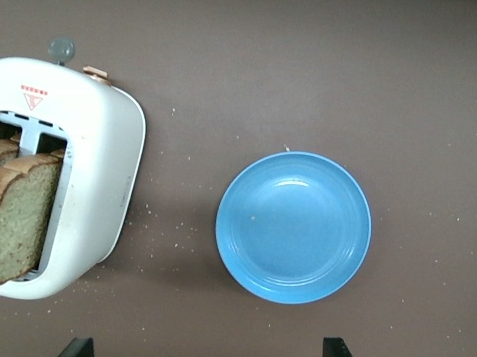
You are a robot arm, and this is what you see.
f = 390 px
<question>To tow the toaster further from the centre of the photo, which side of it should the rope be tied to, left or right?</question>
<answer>left</answer>
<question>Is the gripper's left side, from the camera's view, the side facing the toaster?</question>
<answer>yes</answer>
